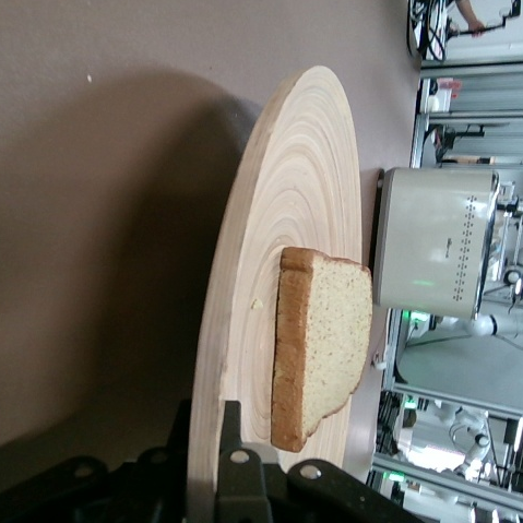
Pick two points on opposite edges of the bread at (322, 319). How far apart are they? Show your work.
Actual size ≈ 9.6 cm
Edges: (314, 433), (328, 255)
Size in pixels = sqrt((328 - 314)^2 + (433 - 255)^2) = 179 px
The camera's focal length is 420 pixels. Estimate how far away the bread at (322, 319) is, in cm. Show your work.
Depth = focal length * actual size / size in pixels = 420 * 9.6 / 179 = 22.5 cm
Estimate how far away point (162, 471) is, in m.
0.112
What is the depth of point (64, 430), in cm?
15.0
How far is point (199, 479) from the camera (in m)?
0.105
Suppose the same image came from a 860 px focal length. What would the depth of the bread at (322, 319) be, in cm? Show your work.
Depth = focal length * actual size / size in pixels = 860 * 9.6 / 179 = 46.1 cm
